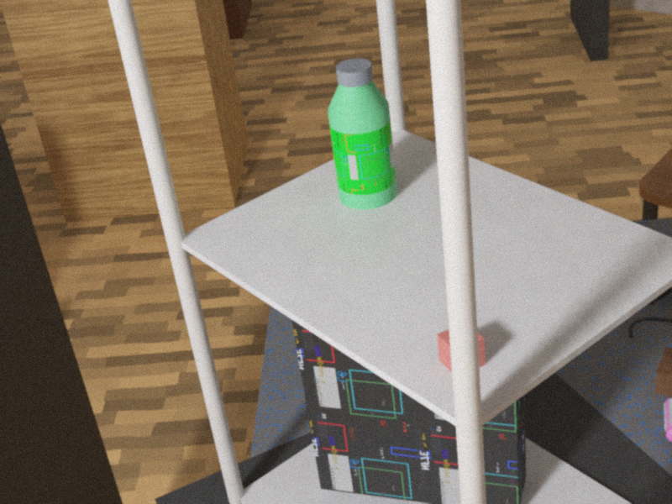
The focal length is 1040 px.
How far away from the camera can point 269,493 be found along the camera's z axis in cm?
108.4

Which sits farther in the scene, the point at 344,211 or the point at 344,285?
the point at 344,211

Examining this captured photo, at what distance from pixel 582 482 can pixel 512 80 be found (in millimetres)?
2533

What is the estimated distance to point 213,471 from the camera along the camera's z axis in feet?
6.753

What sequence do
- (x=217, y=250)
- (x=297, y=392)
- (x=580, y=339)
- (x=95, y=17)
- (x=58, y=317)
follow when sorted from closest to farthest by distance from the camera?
(x=580, y=339)
(x=217, y=250)
(x=297, y=392)
(x=58, y=317)
(x=95, y=17)

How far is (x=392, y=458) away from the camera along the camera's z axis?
102.5 cm

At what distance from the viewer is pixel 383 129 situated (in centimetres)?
88.6

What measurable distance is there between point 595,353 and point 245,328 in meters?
1.331

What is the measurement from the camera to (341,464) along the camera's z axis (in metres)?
1.051

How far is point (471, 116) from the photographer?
3240 millimetres

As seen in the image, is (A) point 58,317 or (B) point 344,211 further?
(A) point 58,317

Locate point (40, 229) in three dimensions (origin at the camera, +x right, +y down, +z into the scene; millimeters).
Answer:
(-840, -63, 2952)

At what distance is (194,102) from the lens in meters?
2.753

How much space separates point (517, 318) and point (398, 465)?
1.046 ft

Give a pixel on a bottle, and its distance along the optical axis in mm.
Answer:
[361, 139], 881 mm

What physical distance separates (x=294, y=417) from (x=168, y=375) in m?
1.192

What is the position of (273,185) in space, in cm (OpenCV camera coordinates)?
(-18.2, -19.4, 301.4)

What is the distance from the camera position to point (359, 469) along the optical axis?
1047 mm
